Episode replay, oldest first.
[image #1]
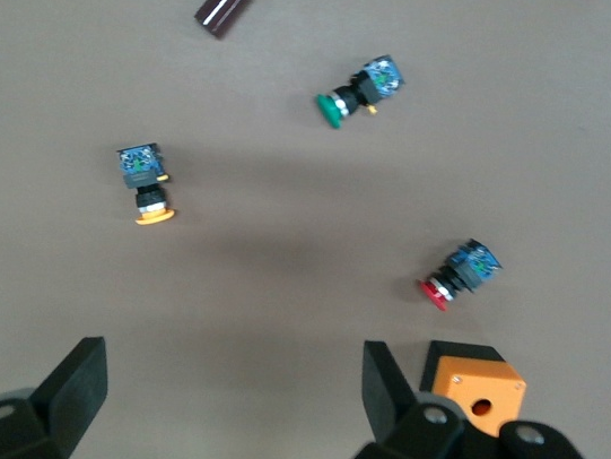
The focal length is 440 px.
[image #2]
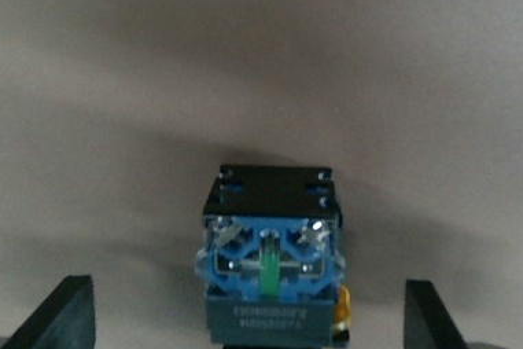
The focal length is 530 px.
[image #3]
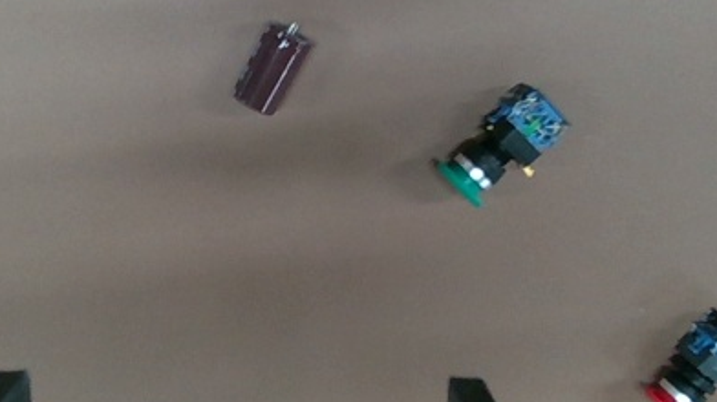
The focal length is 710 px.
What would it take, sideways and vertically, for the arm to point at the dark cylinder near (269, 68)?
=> right 0.000 metres / up 0.067 metres
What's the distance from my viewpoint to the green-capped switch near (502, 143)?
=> approximately 0.437 metres
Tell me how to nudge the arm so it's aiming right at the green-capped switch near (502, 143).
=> right 0.143 metres / up 0.021 metres
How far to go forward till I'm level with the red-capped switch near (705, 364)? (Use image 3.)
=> approximately 0.292 metres
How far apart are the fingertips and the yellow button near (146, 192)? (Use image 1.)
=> approximately 0.298 metres
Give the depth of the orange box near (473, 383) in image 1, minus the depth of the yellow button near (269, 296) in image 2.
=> 0.309 metres
